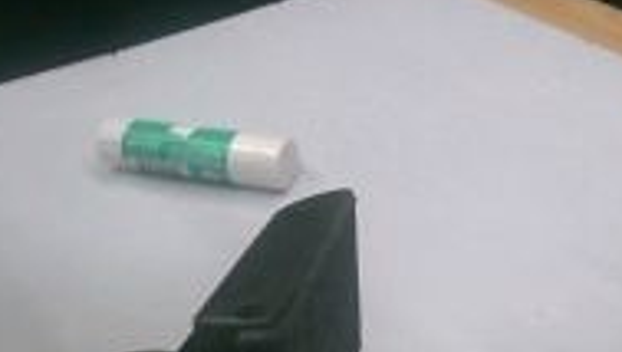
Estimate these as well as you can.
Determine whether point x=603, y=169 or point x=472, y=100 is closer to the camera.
point x=603, y=169
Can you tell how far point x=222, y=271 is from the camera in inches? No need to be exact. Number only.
13
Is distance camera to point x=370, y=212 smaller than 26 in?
yes
